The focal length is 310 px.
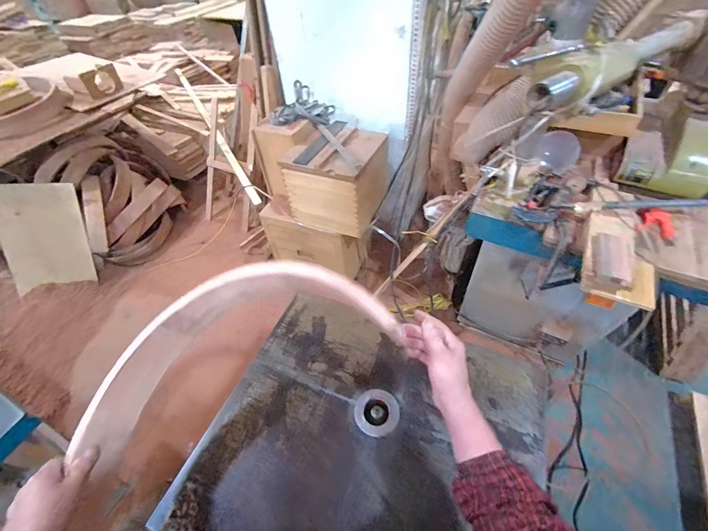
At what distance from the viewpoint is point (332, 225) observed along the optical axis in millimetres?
1495

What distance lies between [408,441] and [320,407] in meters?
0.19

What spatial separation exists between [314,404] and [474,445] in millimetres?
373

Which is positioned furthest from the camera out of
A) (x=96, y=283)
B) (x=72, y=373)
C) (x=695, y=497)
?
(x=96, y=283)

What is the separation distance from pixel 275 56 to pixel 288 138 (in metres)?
0.50

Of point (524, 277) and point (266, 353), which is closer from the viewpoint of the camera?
point (266, 353)

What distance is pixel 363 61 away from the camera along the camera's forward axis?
141.1 centimetres

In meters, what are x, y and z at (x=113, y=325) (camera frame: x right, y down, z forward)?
(-1.298, 0.322, 1.688)

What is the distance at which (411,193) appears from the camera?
1908mm

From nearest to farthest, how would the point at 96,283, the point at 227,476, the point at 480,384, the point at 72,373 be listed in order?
1. the point at 227,476
2. the point at 480,384
3. the point at 72,373
4. the point at 96,283

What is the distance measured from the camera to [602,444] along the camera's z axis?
52.42 inches

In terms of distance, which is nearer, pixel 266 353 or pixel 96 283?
pixel 266 353

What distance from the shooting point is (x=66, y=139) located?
1746mm

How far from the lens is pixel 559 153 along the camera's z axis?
3.393 ft

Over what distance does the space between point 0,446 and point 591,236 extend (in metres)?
1.45

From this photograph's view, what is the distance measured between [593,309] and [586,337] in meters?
0.19

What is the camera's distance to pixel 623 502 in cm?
122.9

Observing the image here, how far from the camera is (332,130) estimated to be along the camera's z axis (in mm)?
1394

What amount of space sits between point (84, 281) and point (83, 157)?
71.5cm

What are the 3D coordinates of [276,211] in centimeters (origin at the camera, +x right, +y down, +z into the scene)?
(-38.1, -26.5, 153.3)

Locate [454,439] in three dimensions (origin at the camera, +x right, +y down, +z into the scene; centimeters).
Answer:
(13.6, 23.4, 42.1)

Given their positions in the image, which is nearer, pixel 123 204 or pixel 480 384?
pixel 480 384

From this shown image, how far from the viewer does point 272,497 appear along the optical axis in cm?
58.3
